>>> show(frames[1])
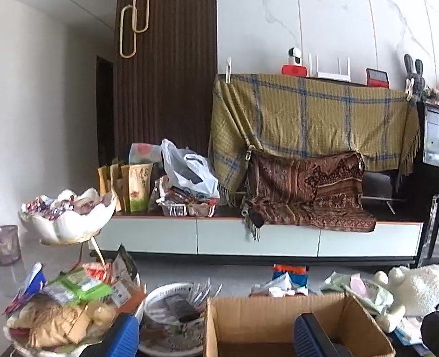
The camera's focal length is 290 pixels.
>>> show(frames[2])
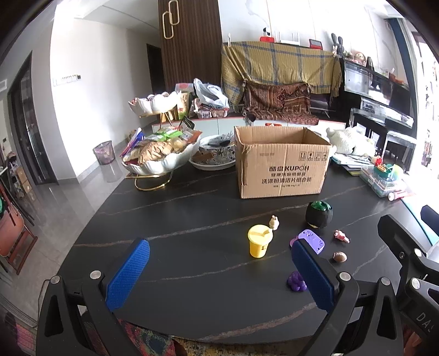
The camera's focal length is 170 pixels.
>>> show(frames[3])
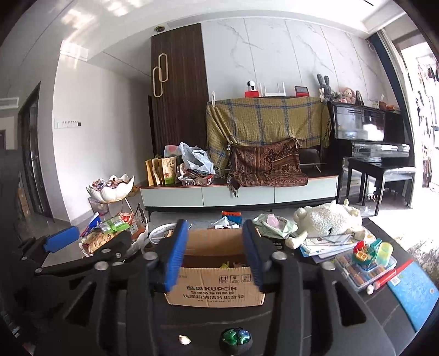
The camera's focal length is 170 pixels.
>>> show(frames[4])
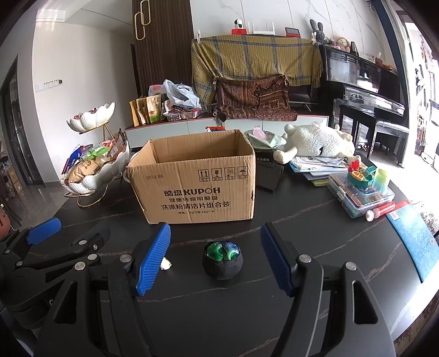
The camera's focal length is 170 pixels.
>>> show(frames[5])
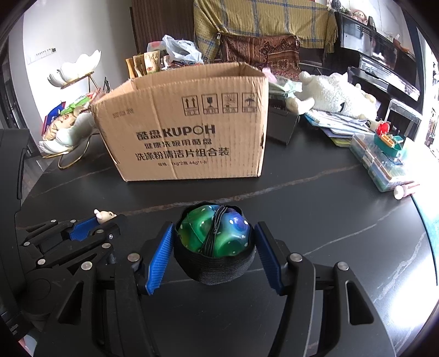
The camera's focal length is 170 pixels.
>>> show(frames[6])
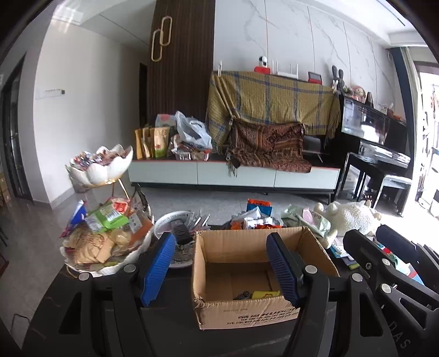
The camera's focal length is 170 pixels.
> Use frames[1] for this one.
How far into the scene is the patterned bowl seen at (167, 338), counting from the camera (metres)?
0.45 m
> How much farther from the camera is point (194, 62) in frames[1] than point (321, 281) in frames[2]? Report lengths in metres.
1.66 m
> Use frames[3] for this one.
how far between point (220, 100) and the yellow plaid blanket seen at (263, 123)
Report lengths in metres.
0.47 m
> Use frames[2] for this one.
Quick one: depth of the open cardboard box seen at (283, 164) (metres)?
0.37 m
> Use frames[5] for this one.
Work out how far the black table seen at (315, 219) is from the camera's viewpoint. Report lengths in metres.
0.19 m
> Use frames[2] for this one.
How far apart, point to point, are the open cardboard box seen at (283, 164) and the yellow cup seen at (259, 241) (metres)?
0.20 m
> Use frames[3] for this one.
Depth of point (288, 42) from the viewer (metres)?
1.36 m
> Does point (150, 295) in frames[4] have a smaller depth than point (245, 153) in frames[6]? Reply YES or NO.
YES
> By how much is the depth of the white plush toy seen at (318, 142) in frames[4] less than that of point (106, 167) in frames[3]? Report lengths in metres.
1.91 m
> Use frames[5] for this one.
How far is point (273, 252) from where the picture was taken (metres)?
0.08 m
